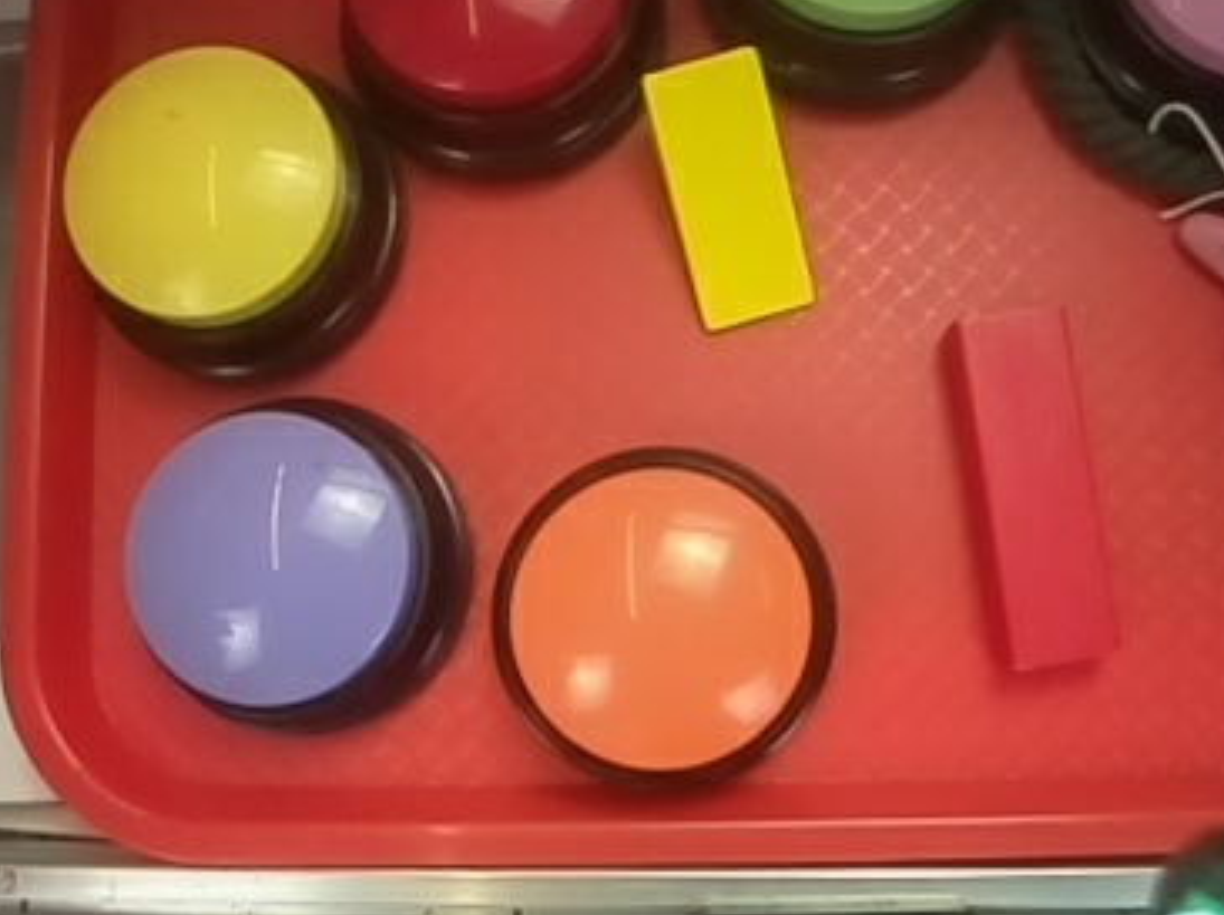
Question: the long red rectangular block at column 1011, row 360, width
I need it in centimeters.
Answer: 3.0 cm, roughly.

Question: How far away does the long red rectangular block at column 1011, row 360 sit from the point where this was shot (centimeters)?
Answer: Estimated at 28.2 cm.

